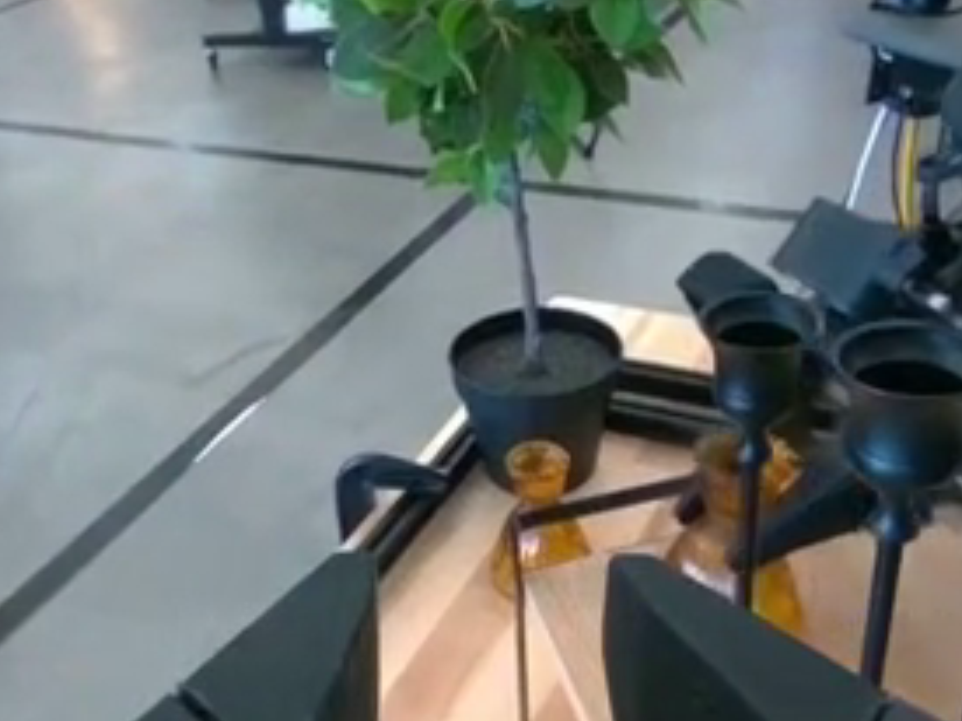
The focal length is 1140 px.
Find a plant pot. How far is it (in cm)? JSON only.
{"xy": [526, 407], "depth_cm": 76.0}
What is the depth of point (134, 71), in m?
4.741
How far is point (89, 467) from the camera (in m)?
2.429
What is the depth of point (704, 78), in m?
3.996
